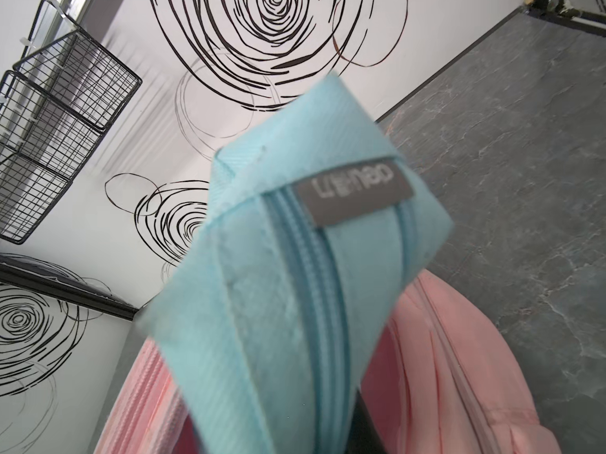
Tell which is farther away: the surface at x=164, y=217 or the surface at x=312, y=63.
1. the surface at x=164, y=217 2. the surface at x=312, y=63
=> 1.
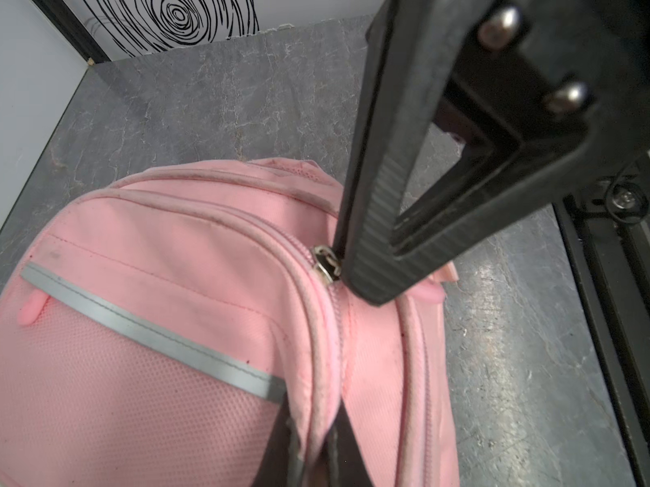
Tell which is farther away: the slider located at x=323, y=261 or the surface at x=9, y=84.
1. the slider located at x=323, y=261 2. the surface at x=9, y=84
=> 2.
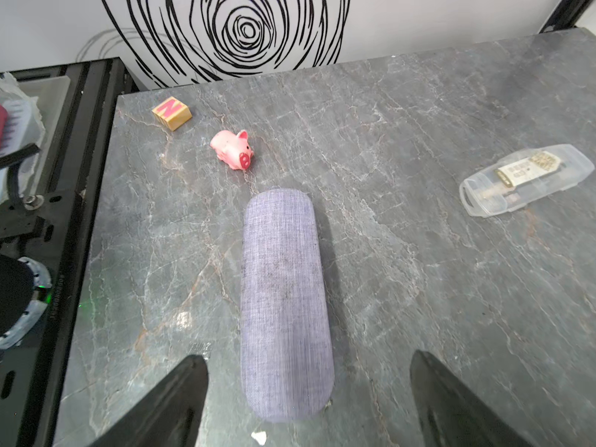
Tell which is farther away: the lettered wooden block located at x=172, y=113 or the pink pig toy located at x=233, y=149.
1. the lettered wooden block 2. the pink pig toy
=> 1.
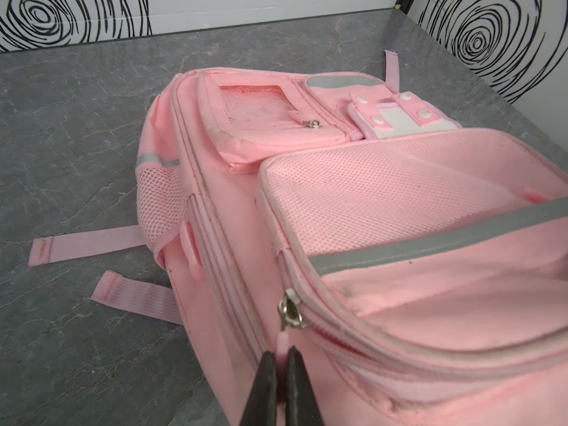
Tell which is farther away: the metal slider located at x=290, y=314 or the surface at x=206, y=124.
1. the surface at x=206, y=124 2. the metal slider located at x=290, y=314
=> 1.
